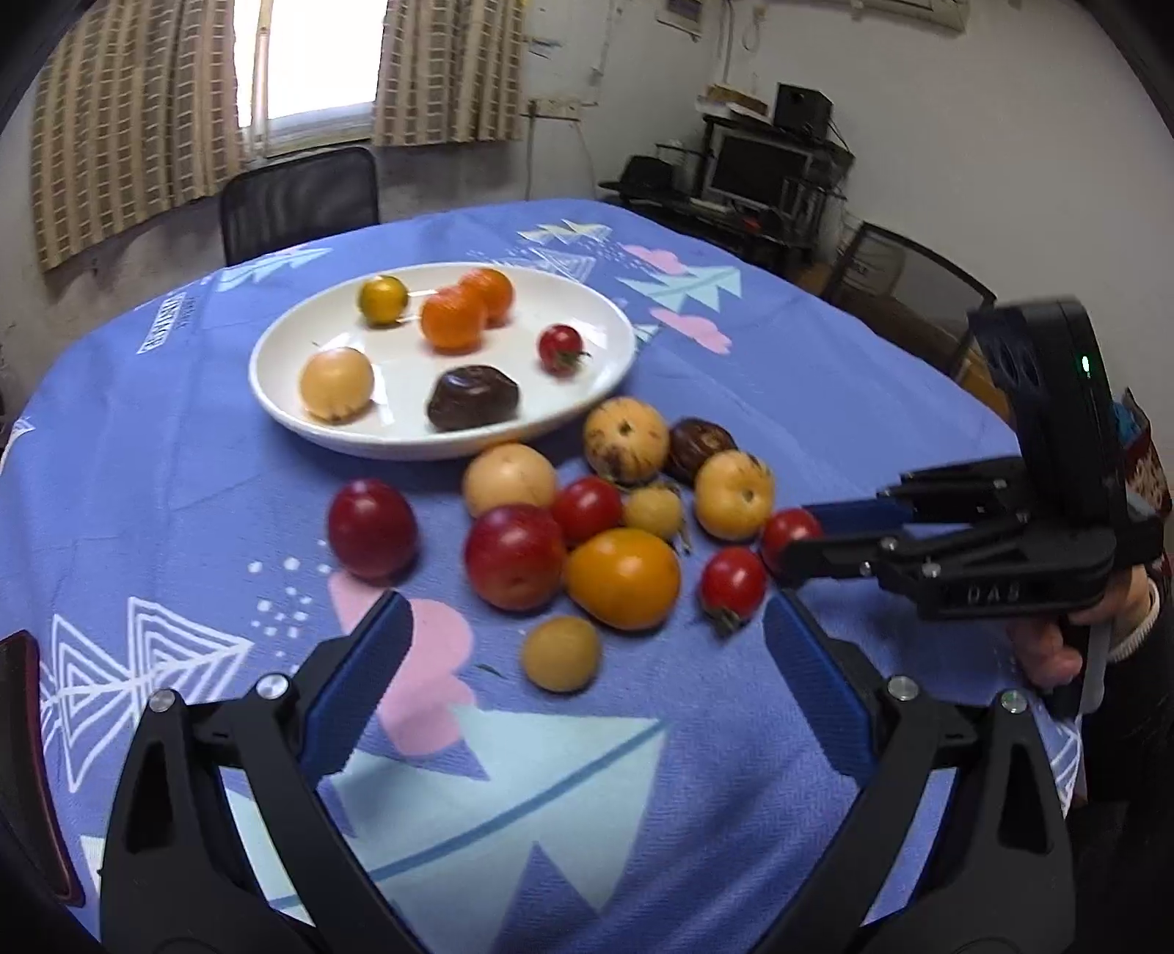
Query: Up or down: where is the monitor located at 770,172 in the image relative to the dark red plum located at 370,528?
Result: Up
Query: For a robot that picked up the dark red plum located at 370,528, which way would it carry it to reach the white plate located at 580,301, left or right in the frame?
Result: Right
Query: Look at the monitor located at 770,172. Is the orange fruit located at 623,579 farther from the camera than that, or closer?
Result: Closer
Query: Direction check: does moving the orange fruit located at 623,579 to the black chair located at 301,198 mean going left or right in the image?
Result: Left
